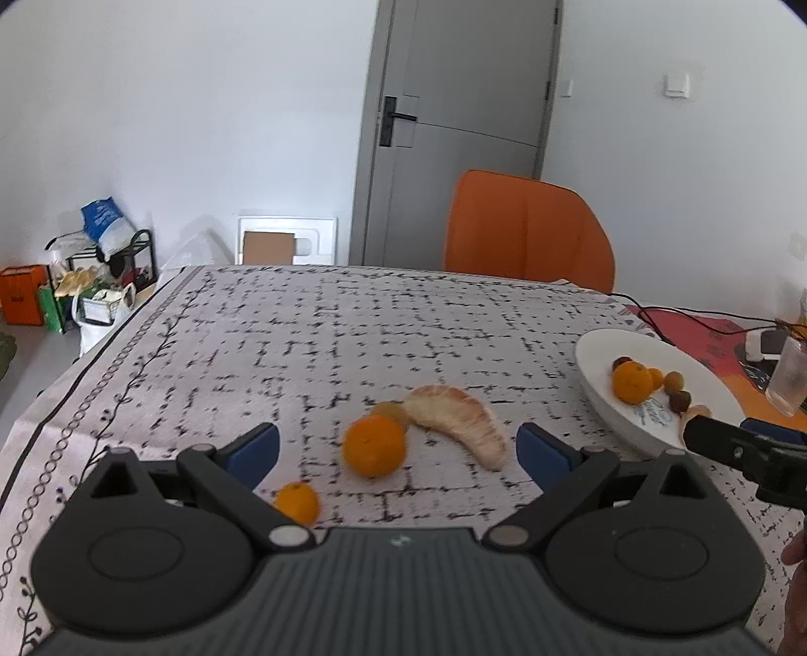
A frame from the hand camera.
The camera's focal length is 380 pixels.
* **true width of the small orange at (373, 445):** 3.8 centimetres
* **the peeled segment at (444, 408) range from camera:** 26.7 centimetres
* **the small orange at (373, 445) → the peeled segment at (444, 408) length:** 7.4 centimetres
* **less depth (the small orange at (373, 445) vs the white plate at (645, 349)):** The small orange
